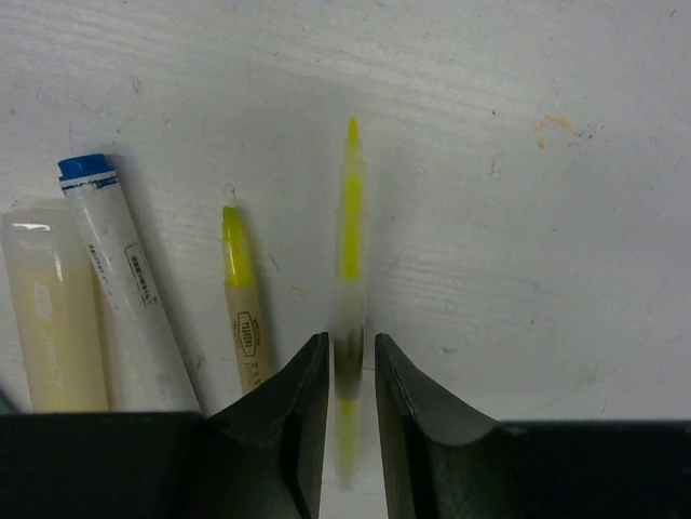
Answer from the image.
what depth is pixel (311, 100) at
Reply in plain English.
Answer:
The depth is 133 mm.
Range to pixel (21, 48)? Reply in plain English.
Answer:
I'd say 123 mm.
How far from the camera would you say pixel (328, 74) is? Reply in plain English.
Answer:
Roughly 131 mm from the viewpoint.
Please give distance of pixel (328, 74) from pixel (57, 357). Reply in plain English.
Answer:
Approximately 129 mm.
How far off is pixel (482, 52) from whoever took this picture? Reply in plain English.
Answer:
I'd estimate 132 mm.
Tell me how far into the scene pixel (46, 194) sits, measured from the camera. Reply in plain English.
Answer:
About 136 mm from the camera.
